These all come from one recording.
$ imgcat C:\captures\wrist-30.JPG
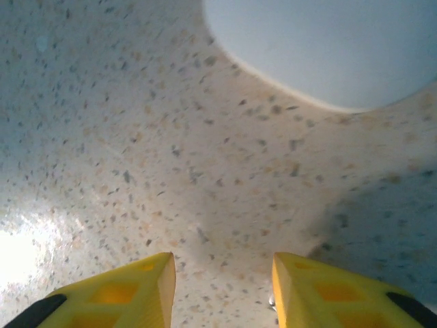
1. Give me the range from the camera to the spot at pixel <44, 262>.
It's roughly 0.141 m from the lens.
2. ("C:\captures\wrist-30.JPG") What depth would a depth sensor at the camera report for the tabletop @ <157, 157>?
It's about 0.107 m away.
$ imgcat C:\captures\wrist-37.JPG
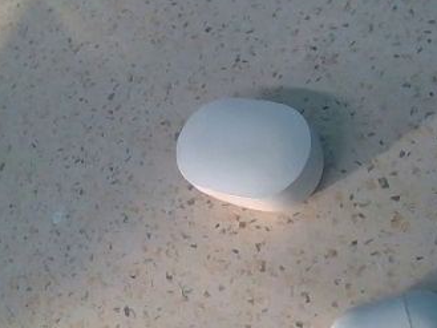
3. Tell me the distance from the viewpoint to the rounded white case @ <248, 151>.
0.201 m.
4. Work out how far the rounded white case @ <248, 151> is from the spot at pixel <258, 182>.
They're about 0.013 m apart.
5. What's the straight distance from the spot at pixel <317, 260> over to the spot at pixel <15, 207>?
My estimate is 0.181 m.
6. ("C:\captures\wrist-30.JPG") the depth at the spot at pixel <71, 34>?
I'd estimate 0.113 m.
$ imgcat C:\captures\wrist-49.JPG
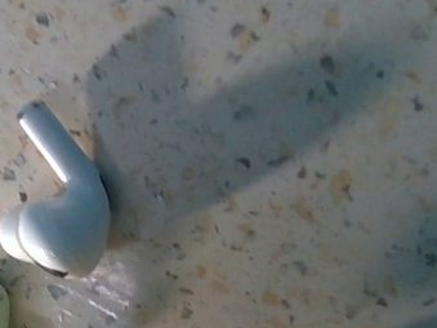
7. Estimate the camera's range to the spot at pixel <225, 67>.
Estimated at 0.088 m.
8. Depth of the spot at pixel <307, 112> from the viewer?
Close to 0.085 m.
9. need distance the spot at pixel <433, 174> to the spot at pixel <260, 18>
The distance is about 0.036 m.
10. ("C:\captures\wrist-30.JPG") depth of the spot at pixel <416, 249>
Depth: 0.080 m.
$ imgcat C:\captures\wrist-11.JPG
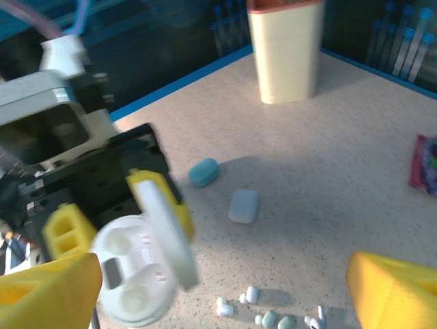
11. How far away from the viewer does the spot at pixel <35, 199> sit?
That's 0.166 m.
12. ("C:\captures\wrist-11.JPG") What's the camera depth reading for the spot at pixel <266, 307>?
Close to 0.343 m.
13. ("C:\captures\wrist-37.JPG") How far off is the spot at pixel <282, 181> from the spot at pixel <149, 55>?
The distance is about 0.126 m.
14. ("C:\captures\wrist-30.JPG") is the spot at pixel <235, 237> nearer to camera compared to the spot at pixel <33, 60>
yep
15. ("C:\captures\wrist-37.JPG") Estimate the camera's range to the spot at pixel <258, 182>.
Estimated at 0.195 m.
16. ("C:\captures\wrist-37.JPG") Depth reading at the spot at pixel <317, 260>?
I'd say 0.199 m.
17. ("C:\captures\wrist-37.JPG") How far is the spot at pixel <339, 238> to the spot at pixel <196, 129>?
Roughly 0.072 m in a straight line.
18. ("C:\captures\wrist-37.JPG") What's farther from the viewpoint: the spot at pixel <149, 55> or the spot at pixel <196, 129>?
The spot at pixel <149, 55>, it's more distant.
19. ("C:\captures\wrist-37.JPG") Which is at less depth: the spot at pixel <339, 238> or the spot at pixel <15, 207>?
It's the spot at pixel <339, 238>.
